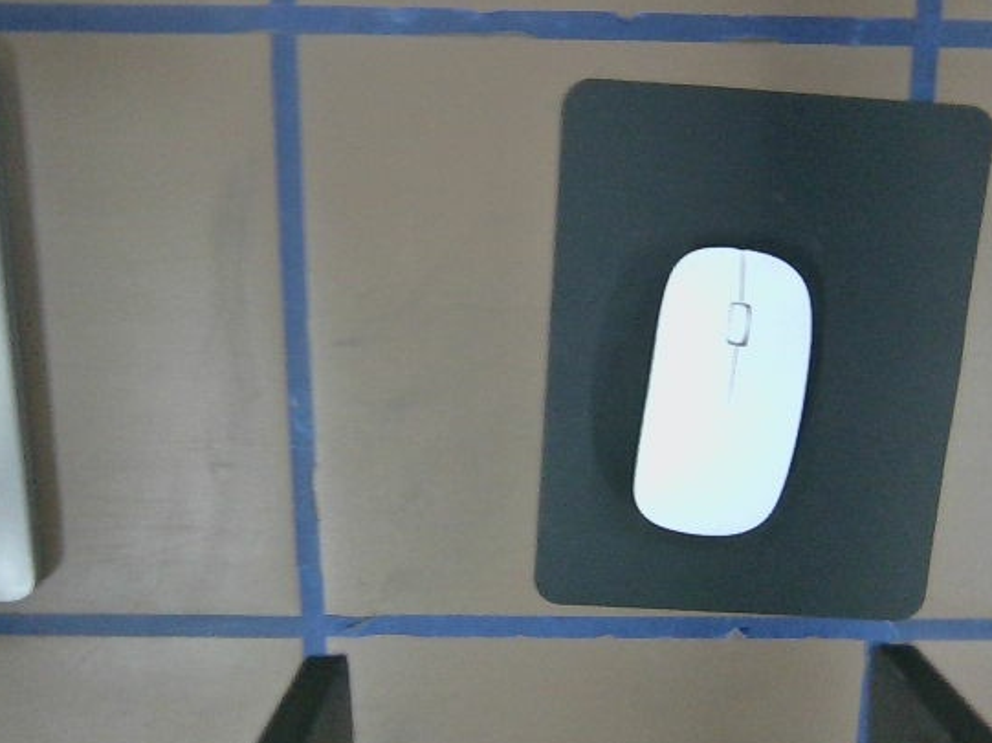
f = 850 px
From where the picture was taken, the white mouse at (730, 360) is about 32 cm away.
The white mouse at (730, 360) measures 6 cm across.
